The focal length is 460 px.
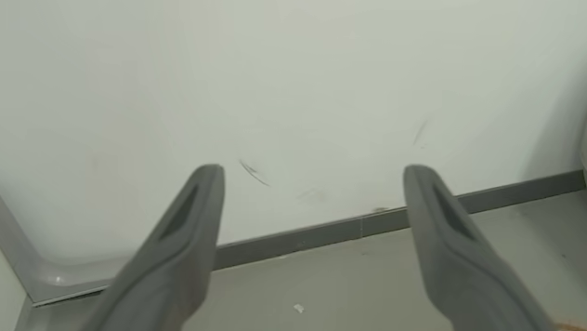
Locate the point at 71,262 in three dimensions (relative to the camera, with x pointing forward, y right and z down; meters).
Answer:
(0.704, -0.325, 0.142)

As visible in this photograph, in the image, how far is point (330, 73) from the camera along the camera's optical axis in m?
0.591

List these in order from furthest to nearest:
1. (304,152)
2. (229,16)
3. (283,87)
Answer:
(304,152) → (283,87) → (229,16)

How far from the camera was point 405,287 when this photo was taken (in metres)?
0.677

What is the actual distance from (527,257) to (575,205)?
161mm

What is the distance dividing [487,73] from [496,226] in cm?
26.6

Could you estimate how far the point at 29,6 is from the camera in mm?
496

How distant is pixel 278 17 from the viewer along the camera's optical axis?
538 mm

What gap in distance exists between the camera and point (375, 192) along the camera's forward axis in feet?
2.364

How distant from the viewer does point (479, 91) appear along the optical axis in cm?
63.6

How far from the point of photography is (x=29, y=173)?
24.12 inches

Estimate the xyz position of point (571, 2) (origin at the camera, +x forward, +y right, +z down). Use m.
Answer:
(0.570, 0.374, -0.217)

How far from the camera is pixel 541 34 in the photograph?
0.594 m

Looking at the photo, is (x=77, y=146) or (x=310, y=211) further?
(x=310, y=211)

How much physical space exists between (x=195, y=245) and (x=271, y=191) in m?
0.604

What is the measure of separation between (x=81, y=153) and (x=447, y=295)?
606 millimetres

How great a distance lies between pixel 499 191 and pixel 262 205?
0.395 m

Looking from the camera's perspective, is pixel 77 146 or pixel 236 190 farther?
pixel 236 190

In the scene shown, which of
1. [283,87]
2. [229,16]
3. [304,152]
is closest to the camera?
[229,16]

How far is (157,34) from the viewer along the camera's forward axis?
532 mm

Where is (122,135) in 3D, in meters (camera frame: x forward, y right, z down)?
(0.601, -0.220, -0.039)

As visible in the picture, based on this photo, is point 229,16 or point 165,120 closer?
point 229,16

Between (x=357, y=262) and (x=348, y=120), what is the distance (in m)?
0.232
